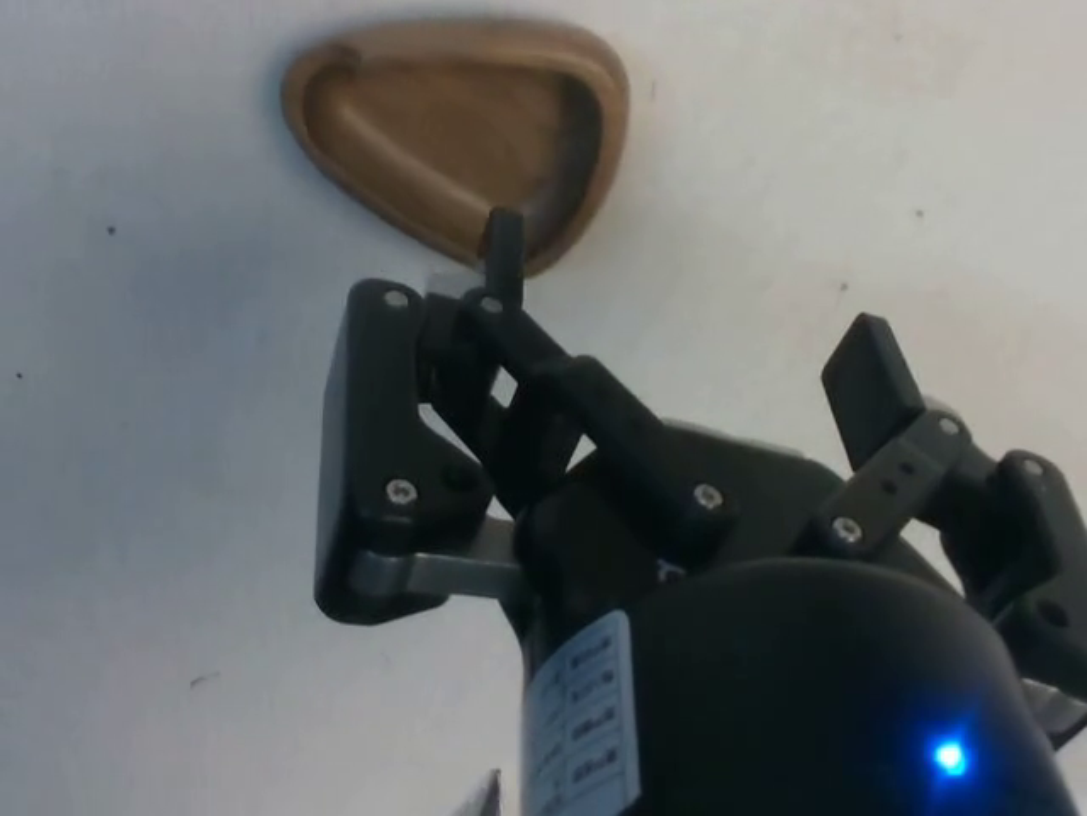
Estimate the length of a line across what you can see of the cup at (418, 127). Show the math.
True size ≈ 10.0 cm
Edges: (283, 104), (618, 162)
Size in the image = √((618 − 283)² + (162 − 104)²) = 340 px
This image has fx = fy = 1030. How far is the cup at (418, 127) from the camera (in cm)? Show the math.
Distance from the camera = focal length × true size / size in the image = 1030 × 10.0 / 340 = 30.3 cm
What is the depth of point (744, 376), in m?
0.384
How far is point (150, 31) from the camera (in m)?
0.286
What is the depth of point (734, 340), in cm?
37.3
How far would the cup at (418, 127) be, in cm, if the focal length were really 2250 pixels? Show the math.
Distance from the camera = focal length × true size / size in the image = 2250 × 10.0 / 340 = 66.2 cm
